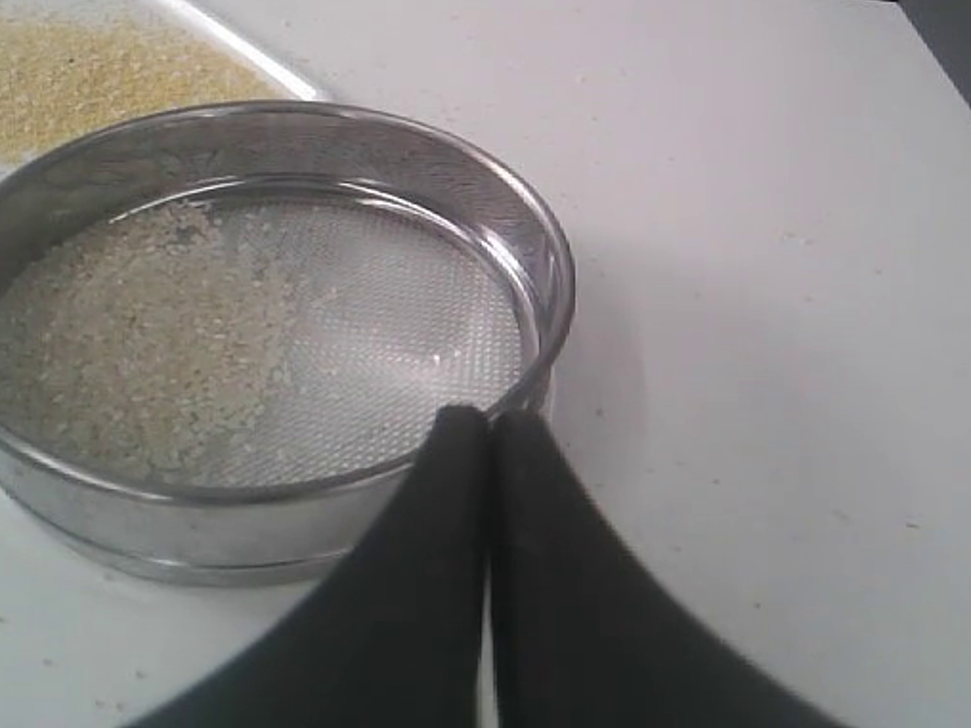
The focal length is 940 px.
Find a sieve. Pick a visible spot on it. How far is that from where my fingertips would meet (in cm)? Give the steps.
Where the fingertips would meet: pixel (487, 484), depth ≈ 12.0 cm
Sieve: pixel (423, 255), depth ≈ 40.9 cm
Ahead = object depth - fingertip depth = 40.9 - 12.0 = 28.9 cm
Right of the fingertips ≈ -2.9 cm
Down from the fingertips ≈ -2.3 cm
Distance = √(ahead² + right² + down²) = √(28.9² + (-2.9)² + (-2.3)²) = 29.1 cm
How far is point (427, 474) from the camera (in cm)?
9.7
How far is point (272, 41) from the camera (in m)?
0.551
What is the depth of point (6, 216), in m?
0.345
